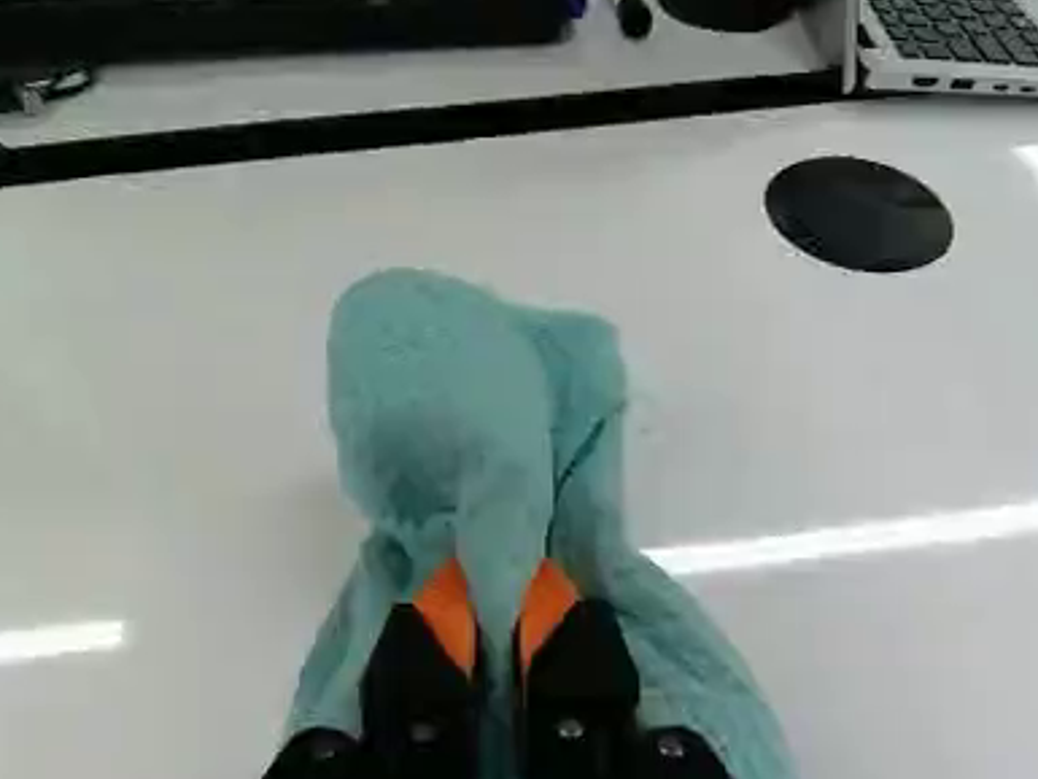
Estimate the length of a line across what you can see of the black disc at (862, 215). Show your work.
Actual size ≈ 9.2 cm
Endpoints: (767, 215), (950, 215)
Size in pixels = 950 − 767 = 183 px
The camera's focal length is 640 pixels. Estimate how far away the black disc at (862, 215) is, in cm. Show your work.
Distance from the camera = focal length × actual size / size in pixels = 640 × 9.2 / 183 = 32.2 cm
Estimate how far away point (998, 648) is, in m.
0.205
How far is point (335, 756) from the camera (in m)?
0.115
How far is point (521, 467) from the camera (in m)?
0.151
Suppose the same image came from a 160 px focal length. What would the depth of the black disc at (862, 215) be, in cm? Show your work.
Distance from the camera = focal length × actual size / size in pixels = 160 × 9.2 / 183 = 8.0 cm
